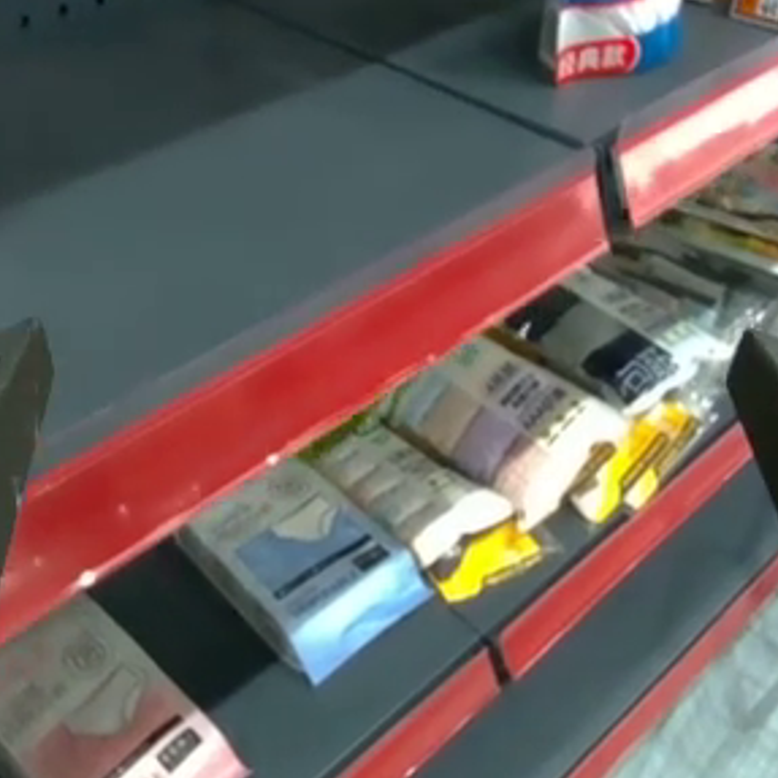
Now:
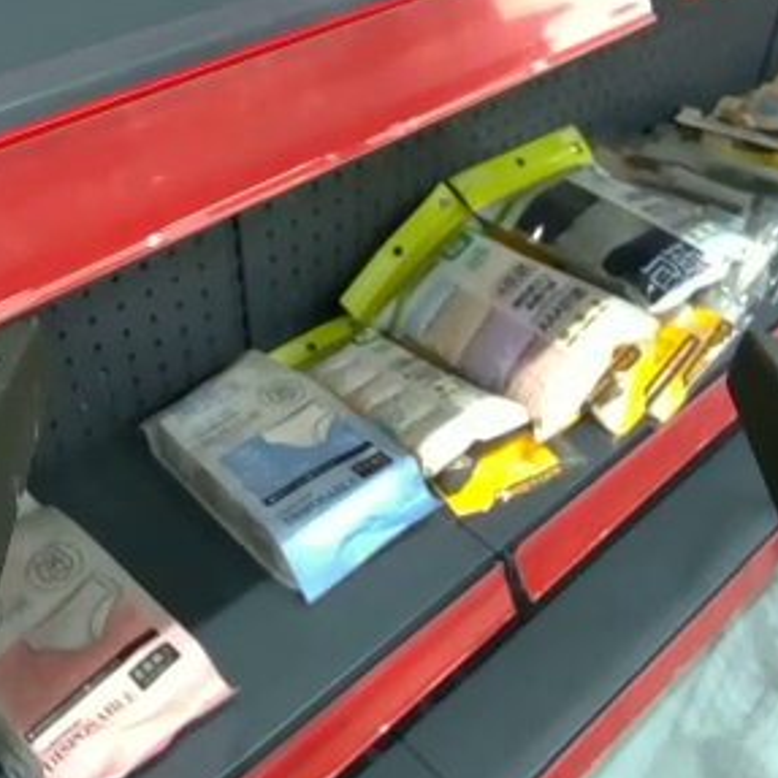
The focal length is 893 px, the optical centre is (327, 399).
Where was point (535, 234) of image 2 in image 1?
[522, 331]
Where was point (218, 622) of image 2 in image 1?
[232, 703]
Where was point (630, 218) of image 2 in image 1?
[609, 320]
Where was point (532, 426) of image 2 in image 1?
[516, 518]
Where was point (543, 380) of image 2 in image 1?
[526, 477]
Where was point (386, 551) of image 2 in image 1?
[383, 637]
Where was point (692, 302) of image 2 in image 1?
[664, 399]
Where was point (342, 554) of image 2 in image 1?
[345, 641]
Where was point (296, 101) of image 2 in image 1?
[314, 379]
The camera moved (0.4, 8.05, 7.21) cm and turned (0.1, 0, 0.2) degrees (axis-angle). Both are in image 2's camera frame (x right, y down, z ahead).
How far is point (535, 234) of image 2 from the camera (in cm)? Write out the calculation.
Match in image 1: (522, 331)
Lens distortion: small
Corrected for the turn = (522, 331) rotated by (-0.1, 0, -0.2) degrees = (522, 332)
Shift in y = 332 − 234 = 98 px
Pixels from centre = 332 − 399 = -67 px
Depth = (focal length × move down − pixels from centre × move ahead) ÷ shift = (893 × 8.05 − (-67) × 7.21) ÷ 98 = (7188.65 − (-483.07)) ÷ 98 = 7671.72 ÷ 98 = 78.3 cm
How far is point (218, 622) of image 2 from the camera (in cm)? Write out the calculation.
Match in image 1: (232, 703)
Lens distortion: small
Corrected for the turn = (232, 703) rotated by (-0.1, 0, -0.2) degrees = (233, 705)
Shift in y = 705 − 622 = 83 px
Pixels from centre = 705 − 399 = 306 px
Depth = (focal length × move down − pixels from centre × move ahead) ÷ shift = (893 × 8.05 − 306 × 7.21) ÷ 83 = (7188.65 − 2206.26) ÷ 83 = 4982.39 ÷ 83 = 60.0 cm
